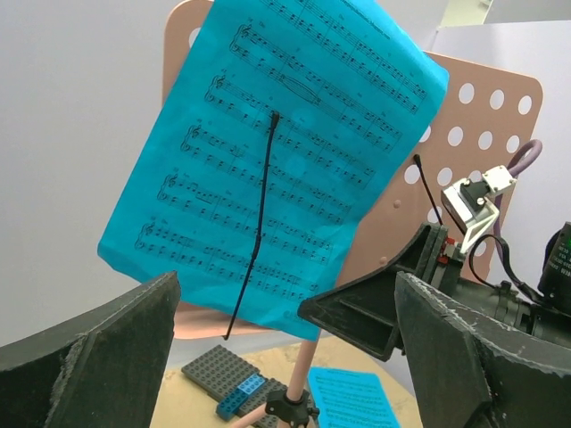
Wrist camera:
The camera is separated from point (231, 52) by 287 mm.
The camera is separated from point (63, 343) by 83 mm.
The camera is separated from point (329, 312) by 287 mm.
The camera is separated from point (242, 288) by 335 mm.
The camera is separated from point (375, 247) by 396 mm.
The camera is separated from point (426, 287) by 121 mm.
